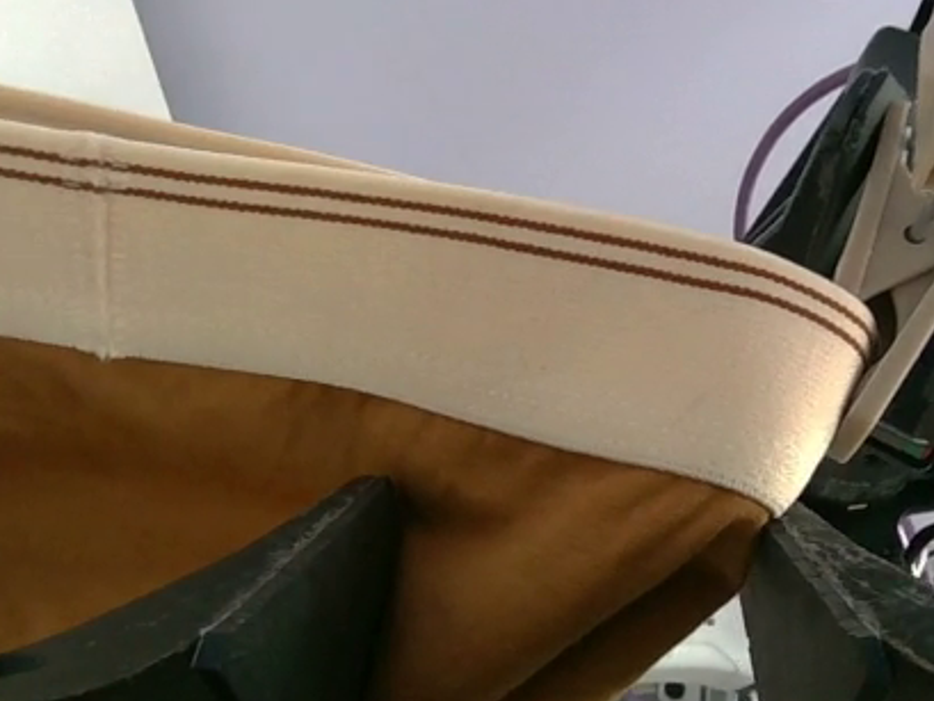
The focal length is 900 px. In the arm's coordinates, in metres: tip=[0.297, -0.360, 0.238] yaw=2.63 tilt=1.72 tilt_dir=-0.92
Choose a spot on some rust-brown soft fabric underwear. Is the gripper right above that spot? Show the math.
Rust-brown soft fabric underwear: at (147, 332)
Spot straight below the gripper: (48, 572)
Error right in the picture ≈ -0.025 m (measured parallel to the ground, though from here the point appears right of the landing spot)
Error up in the picture ≈ -0.033 m (measured parallel to the ground, though from here the point appears above the landing spot)
Picture right, in the arm's axes = (cos(yaw), sin(yaw)) = (cos(2.63), sin(2.63)) = (-0.872, 0.490)
Picture up, in the arm's axes = (-sin(yaw), cos(yaw)) = (-0.490, -0.872)
Move = error right × picture right + error up × picture up = -0.025 × (-0.872, 0.490) + (-0.033) × (-0.490, -0.872) = (0.038, 0.017) m
Goal = tip + move = (0.297, -0.360) + (0.038, 0.017) = (0.335, -0.343) m
Length of the move = √(0.038² + 0.017²) = 0.042 m
Lined up (within 0.02 m)? 0.042 ≥ 0.02, so no
